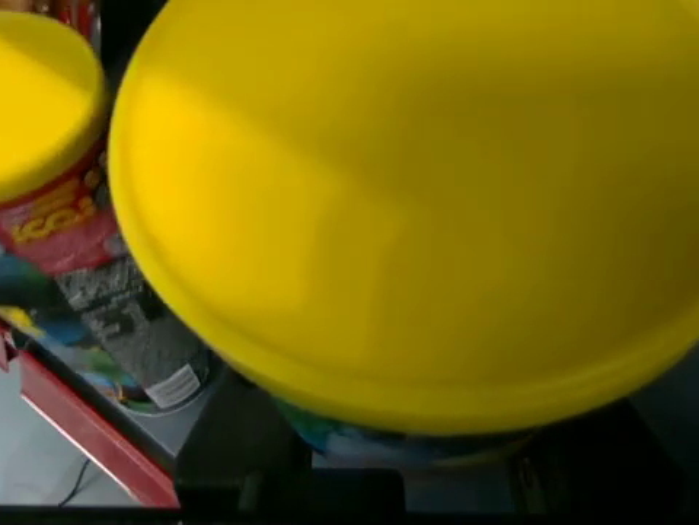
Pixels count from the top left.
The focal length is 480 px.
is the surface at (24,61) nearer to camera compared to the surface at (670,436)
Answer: Yes.
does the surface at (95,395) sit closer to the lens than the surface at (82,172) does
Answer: No.
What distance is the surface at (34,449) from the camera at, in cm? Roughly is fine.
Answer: 115 centimeters.
